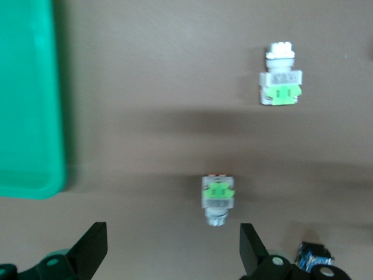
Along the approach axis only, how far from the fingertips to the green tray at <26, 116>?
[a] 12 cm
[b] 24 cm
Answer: a
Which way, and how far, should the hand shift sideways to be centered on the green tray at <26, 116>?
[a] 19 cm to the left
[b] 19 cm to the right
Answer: a
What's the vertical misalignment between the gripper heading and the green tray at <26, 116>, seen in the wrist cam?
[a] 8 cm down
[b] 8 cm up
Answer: b
